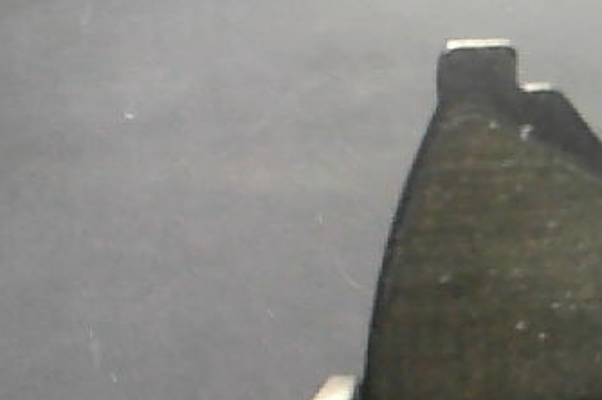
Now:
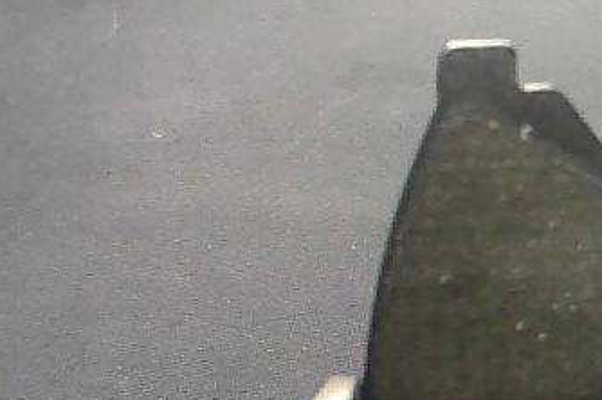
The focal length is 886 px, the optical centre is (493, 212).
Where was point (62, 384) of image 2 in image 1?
[36, 348]
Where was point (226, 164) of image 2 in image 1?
[196, 143]
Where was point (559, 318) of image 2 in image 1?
moved
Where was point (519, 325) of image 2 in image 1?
moved
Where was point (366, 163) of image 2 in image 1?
[334, 141]
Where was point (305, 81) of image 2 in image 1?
[275, 65]
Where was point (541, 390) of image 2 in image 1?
moved
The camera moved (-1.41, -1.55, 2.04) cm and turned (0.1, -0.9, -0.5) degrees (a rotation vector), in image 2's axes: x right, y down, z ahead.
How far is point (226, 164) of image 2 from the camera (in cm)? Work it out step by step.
Same point in image 1: (196, 143)
Lens distortion: small
Without the rotation = (196, 143) rotated by (-0.1, 0.9, 0.5) degrees = (212, 142)
Shift in y = 142 - 164 = -22 px
Pixels from centre = 142 - 212 = -70 px
Depth = (focal length × move down - pixels from centre × move ahead) / shift = (886 × (-1.55) - (-70) × 2.04) / (-22) = (-1373.3 - (-142.8)) / (-22) = -1230.5 / (-22) = 55.9 cm
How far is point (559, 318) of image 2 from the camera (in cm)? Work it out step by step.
Same point in image 1: it moved, so can't triangulate
Depth ≈ 11.3 cm
